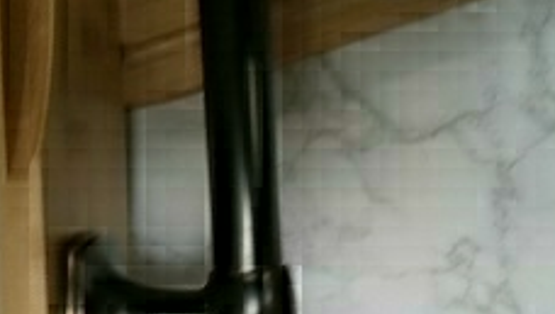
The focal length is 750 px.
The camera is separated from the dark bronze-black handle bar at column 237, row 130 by 22.6 cm.
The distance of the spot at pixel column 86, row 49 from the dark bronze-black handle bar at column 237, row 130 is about 6.1 cm.
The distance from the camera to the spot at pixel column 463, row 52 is 30.2 cm.
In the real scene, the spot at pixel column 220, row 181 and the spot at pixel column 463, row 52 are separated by 12.8 cm, point to point.
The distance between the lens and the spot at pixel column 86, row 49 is 24.5 cm.
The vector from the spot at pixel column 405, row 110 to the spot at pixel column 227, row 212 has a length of 10.8 cm.
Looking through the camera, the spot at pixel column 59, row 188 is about 21.3 cm away.
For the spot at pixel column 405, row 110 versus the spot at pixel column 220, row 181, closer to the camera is the spot at pixel column 220, row 181.
